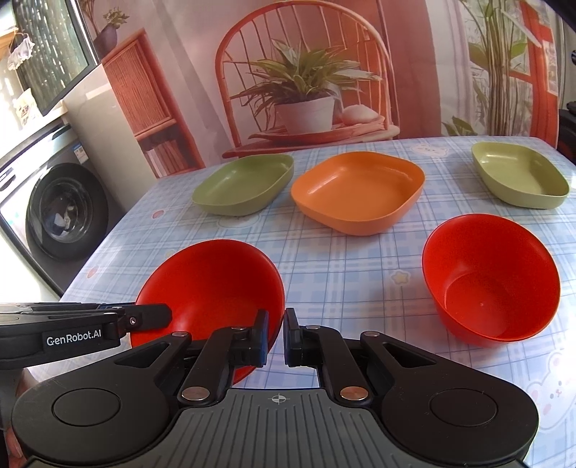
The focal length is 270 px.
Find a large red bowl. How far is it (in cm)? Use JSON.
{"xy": [215, 284], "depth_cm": 19.9}
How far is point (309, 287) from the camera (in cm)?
25.0
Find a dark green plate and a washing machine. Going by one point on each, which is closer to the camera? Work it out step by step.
Dark green plate: at (244, 183), depth ≈ 43.2 cm
Washing machine: at (54, 208), depth ≈ 101.2 cm
Depths: 43.2 < 101.2
Closer: dark green plate
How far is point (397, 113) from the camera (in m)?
0.54
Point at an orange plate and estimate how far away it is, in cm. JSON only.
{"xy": [358, 190], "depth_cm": 33.0}
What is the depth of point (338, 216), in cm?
30.6
